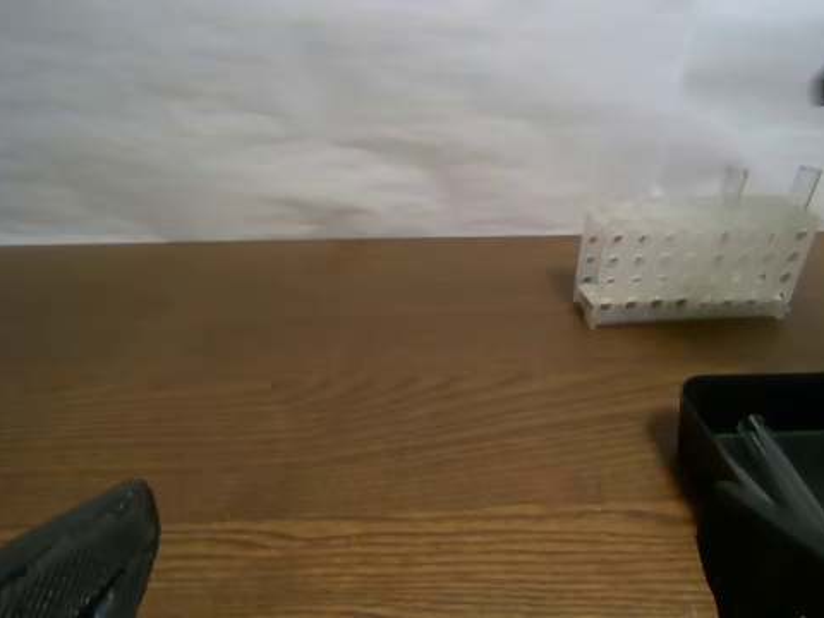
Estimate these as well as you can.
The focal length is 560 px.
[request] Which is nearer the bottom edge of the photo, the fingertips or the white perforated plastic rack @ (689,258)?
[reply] The fingertips
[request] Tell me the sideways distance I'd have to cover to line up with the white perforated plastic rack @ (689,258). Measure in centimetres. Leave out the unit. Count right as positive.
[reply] +19
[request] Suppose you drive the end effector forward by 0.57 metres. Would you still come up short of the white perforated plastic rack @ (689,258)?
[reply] No
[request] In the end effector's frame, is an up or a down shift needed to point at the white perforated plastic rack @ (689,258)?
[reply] down
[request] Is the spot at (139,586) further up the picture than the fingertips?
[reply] No
